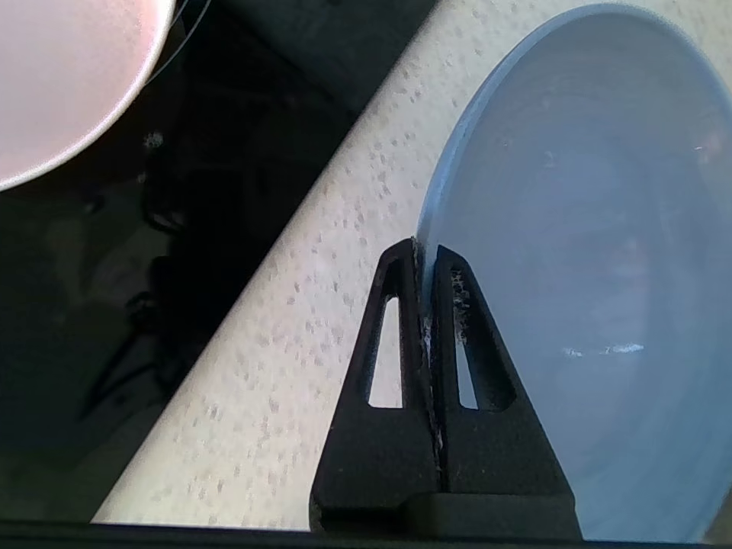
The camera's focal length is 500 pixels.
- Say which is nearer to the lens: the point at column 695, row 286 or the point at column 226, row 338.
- The point at column 226, row 338 is nearer the lens.
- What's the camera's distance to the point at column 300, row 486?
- 20.5 centimetres, roughly.
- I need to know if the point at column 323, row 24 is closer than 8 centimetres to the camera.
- no
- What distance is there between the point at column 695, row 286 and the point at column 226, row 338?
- About 20.4 centimetres.
